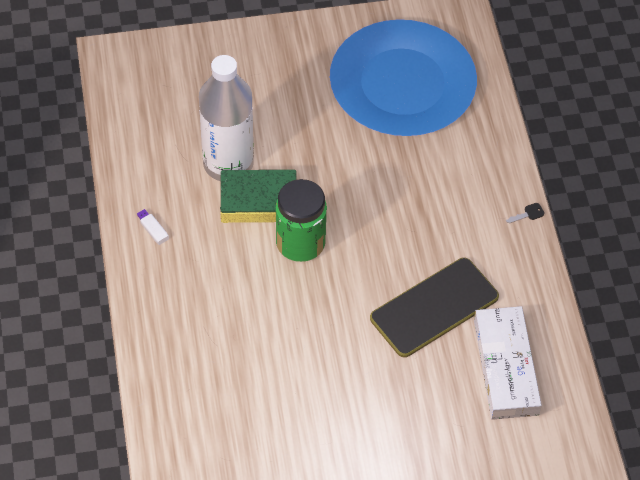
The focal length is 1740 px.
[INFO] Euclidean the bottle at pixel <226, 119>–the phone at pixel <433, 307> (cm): 34
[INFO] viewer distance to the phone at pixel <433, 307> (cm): 211
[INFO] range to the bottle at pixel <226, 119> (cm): 210
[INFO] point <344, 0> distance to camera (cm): 348
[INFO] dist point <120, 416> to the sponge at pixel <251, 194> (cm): 91
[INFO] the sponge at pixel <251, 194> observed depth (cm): 217
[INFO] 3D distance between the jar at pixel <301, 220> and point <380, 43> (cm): 37
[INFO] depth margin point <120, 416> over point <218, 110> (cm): 88
